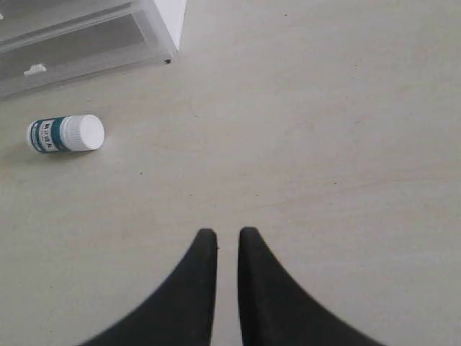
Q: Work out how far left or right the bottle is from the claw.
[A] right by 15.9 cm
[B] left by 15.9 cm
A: B
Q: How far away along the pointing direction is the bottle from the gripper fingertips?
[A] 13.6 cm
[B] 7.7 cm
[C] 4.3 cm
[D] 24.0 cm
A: D
